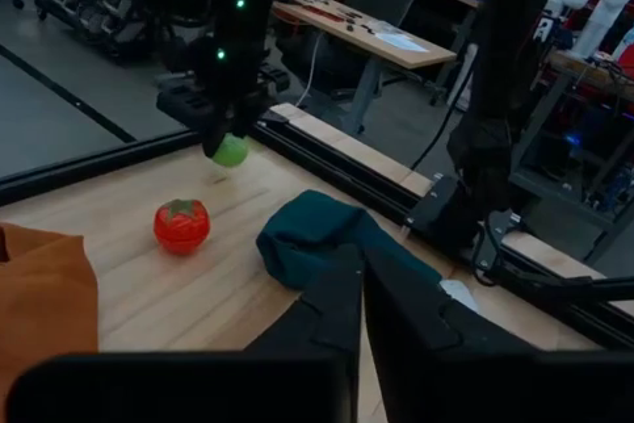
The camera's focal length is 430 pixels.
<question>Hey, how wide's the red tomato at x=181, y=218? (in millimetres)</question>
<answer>52 mm</answer>
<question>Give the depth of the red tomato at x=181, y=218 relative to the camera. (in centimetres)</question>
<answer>40.9 cm</answer>
